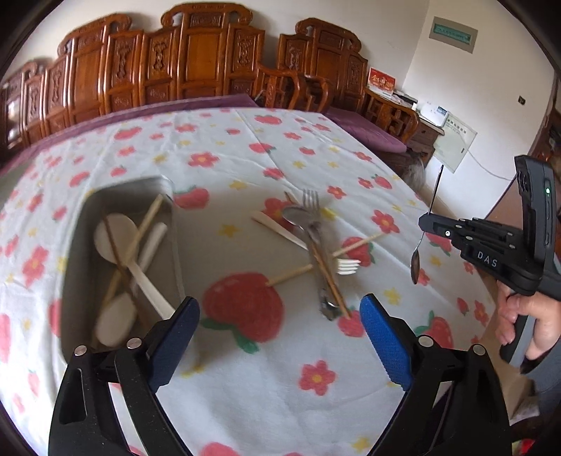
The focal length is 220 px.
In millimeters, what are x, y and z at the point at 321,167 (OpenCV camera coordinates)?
(81, -140, 404)

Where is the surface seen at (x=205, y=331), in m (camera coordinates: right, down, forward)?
(-0.068, 0.085, 0.176)

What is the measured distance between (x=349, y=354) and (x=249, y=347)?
0.099 m

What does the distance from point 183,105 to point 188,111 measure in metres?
0.489

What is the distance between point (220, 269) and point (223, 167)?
0.197 meters

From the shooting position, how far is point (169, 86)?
844 mm

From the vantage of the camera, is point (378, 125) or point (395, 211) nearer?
point (395, 211)

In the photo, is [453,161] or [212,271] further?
[453,161]

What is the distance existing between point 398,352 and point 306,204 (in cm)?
26.7

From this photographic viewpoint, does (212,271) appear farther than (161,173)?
No

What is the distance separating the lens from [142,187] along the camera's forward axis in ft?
0.712

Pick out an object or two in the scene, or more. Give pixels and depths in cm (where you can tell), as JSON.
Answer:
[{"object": "grey metal tray", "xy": [75, 253]}, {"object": "spoon", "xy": [415, 267], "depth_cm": 22.8}]

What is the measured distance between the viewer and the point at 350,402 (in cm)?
15.2

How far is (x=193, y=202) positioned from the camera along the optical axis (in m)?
0.277

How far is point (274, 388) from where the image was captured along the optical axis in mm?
154

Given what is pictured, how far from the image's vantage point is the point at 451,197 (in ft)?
4.328

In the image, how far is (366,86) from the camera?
1.250 meters

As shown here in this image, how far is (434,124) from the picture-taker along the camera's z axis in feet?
3.941
